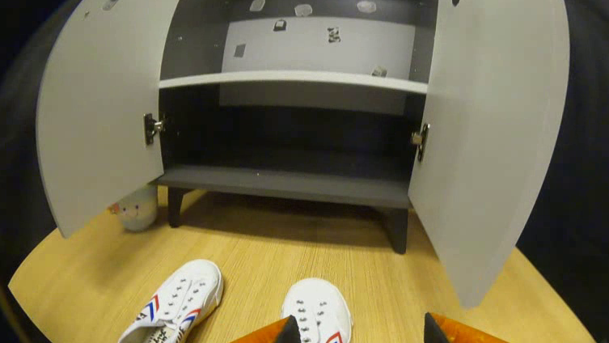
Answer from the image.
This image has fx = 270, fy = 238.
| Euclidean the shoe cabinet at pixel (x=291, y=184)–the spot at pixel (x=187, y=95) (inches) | 13.8 |
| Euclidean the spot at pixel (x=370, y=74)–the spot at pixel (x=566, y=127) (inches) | 27.6 |
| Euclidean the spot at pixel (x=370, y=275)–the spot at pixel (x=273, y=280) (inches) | 6.1 |
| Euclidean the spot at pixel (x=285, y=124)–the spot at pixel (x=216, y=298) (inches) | 20.6 |
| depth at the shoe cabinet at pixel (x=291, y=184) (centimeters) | 44.1 |
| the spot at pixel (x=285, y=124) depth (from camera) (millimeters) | 694 |
